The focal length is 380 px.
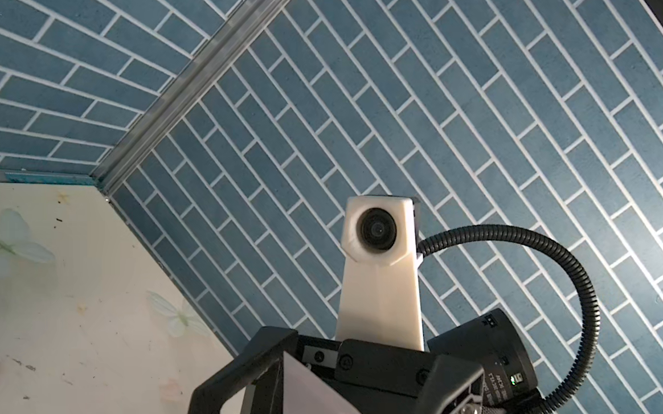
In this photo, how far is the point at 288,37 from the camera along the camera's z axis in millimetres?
685

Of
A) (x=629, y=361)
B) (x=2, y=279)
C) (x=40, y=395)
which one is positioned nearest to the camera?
(x=40, y=395)

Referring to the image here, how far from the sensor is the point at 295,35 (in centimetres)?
68.2

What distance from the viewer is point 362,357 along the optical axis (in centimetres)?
17.5

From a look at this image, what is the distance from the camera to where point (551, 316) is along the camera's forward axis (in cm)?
60.0

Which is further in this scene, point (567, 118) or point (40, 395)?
point (567, 118)

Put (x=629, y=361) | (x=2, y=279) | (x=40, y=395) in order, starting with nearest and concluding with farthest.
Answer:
(x=40, y=395)
(x=2, y=279)
(x=629, y=361)

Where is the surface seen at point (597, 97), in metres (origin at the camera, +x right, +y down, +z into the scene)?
(0.414, -0.157, 0.582)

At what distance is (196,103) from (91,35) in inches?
8.25

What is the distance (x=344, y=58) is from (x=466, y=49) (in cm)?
19.6

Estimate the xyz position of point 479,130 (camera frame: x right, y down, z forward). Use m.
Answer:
(0.243, -0.113, 0.622)

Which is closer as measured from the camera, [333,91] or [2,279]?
[2,279]

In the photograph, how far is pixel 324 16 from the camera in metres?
0.671

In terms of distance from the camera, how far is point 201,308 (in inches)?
28.93

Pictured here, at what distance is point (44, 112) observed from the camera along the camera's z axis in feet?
1.821

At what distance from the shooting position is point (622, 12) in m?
0.575

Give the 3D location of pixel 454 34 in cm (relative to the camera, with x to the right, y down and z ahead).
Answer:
(19.8, -25.1, 62.8)

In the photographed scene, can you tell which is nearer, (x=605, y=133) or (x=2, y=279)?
(x=2, y=279)

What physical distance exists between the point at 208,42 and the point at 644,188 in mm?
730

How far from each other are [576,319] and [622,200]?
0.640 feet

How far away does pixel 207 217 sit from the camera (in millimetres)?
726

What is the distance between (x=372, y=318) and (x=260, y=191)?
0.549 metres

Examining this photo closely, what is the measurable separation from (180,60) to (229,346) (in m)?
0.468
